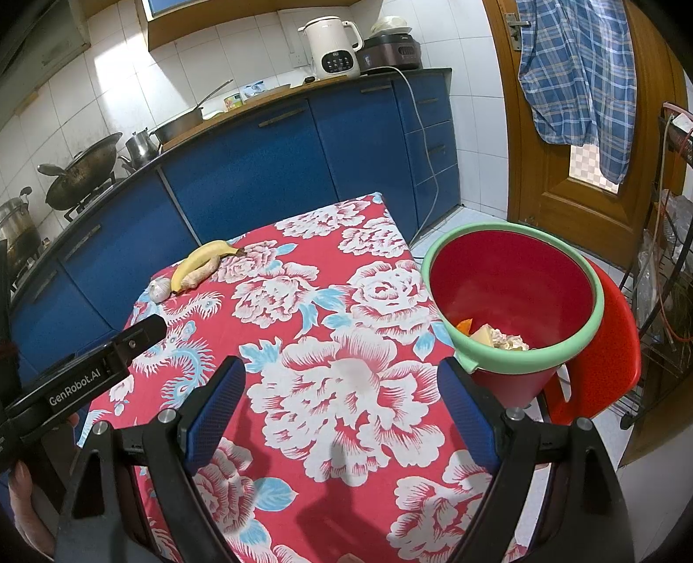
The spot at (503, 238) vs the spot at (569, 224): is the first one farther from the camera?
Nope.
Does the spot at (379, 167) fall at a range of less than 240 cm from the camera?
Yep.
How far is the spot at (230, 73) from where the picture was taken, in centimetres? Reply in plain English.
Looks like 85.2 cm.
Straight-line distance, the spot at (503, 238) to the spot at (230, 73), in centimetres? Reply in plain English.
Approximately 124.6 cm.
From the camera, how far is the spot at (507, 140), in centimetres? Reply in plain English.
Approximately 94.9 cm.
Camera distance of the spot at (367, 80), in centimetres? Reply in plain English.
Somewhere near 74.8 cm.
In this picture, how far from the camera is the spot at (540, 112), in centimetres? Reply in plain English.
Around 69.7 cm.
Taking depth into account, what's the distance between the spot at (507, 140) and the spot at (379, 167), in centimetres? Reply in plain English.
Straight line: 64.7 cm.
